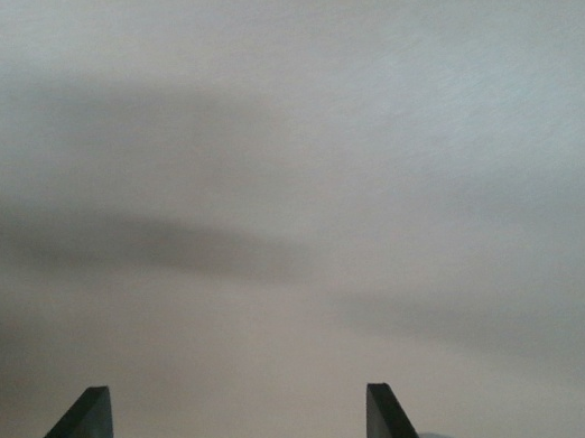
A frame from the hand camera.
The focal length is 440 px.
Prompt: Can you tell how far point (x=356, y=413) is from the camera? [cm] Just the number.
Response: 33.8

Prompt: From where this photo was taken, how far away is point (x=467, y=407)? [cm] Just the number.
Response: 33.8

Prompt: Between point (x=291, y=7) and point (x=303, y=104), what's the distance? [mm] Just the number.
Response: 57

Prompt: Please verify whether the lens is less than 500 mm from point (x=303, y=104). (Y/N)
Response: Y

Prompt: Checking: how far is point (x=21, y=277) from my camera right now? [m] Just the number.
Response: 0.303

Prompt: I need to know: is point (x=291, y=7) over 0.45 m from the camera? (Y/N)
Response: N

